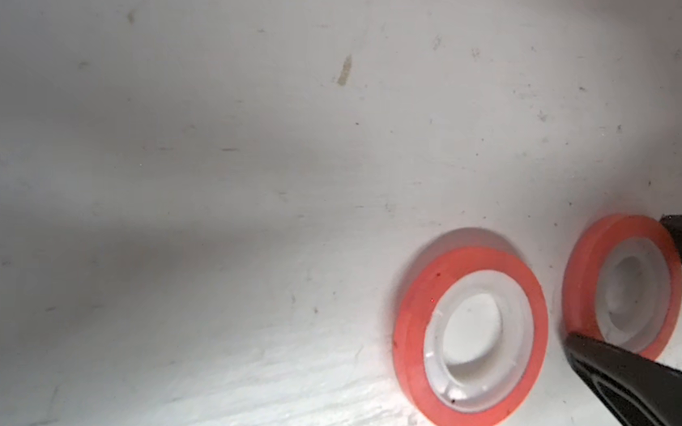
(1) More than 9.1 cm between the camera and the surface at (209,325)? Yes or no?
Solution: yes
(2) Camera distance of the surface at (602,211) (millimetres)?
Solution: 184 mm, roughly.
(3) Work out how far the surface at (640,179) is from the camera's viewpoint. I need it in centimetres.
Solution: Looks like 18.9 cm.
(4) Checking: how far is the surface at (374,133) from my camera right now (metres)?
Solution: Roughly 0.152 m.
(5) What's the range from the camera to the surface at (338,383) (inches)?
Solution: Roughly 6.1 in from the viewpoint.
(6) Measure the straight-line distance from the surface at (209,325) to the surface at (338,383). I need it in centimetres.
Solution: I'd say 3.8 cm.
